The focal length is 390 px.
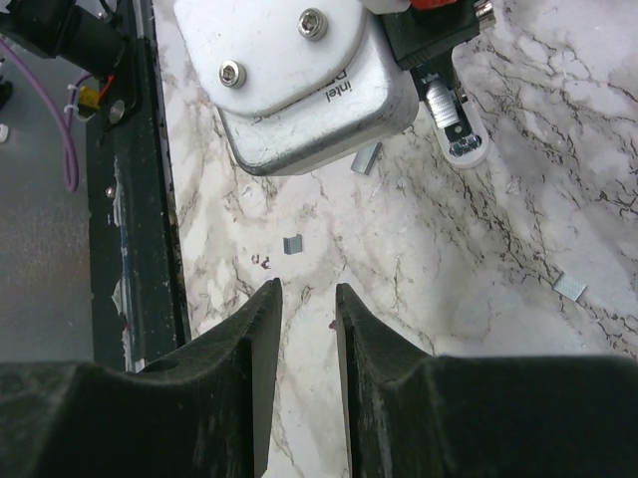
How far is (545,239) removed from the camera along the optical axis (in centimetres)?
21.0

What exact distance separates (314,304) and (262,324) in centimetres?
17.5

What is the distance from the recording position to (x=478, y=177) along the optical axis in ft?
0.772

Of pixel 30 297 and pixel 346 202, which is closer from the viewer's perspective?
pixel 346 202

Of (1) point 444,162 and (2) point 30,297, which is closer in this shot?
(1) point 444,162

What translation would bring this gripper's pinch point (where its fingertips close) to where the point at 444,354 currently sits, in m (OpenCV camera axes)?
(0.077, 0.046, 0.077)

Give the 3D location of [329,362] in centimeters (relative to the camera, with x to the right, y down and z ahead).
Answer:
(0.5, 8.2, 26.3)

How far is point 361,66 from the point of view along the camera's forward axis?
75 mm

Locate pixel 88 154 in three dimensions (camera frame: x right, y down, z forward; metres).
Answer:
(-0.298, -0.111, 0.493)

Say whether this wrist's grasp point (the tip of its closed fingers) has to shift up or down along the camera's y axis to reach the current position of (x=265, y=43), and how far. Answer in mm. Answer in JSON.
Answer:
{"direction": "up", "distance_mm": 59}

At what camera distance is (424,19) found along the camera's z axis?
0.231 ft

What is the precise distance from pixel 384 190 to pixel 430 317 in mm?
89

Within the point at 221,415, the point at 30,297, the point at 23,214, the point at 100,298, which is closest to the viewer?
the point at 221,415

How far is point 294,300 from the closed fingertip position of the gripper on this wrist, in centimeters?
14.1

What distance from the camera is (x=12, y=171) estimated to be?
621 millimetres

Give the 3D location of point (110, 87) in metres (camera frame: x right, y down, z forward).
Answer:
(-0.266, -0.194, 0.484)

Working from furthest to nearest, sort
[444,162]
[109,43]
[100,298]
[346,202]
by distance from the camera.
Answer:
[109,43]
[100,298]
[346,202]
[444,162]

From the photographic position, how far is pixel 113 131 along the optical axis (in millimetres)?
469

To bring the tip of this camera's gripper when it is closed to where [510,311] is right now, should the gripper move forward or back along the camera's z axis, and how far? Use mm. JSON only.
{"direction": "forward", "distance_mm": 63}

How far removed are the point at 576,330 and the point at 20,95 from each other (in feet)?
2.804

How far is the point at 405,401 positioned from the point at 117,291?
426 mm

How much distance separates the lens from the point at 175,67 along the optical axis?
432 mm

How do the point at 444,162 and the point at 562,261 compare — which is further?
the point at 444,162

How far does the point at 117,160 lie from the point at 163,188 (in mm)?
100

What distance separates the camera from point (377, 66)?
0.074 meters

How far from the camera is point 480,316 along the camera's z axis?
0.720 feet

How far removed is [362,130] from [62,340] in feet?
1.614
